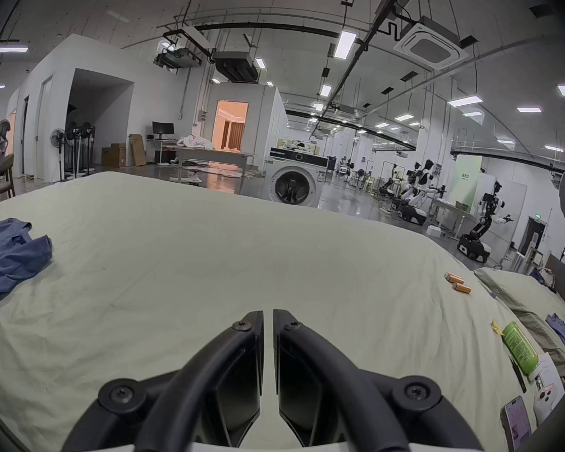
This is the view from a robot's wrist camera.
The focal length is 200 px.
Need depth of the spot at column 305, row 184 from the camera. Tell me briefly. 2.05 meters.
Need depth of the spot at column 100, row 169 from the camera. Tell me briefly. 3.48 meters.
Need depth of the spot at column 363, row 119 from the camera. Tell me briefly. 7.26 meters.
